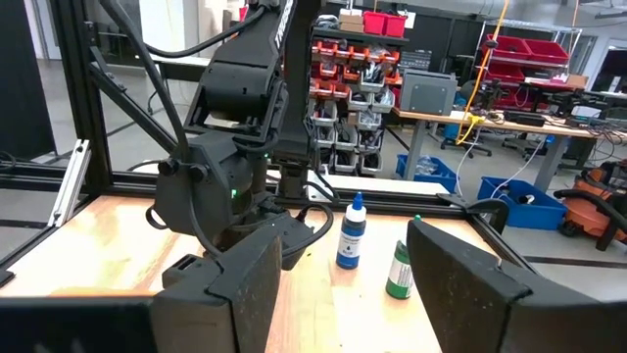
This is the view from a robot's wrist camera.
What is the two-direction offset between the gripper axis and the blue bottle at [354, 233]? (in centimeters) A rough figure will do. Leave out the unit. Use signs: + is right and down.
[4, 17]

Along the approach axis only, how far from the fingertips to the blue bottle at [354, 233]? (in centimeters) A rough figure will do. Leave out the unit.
29

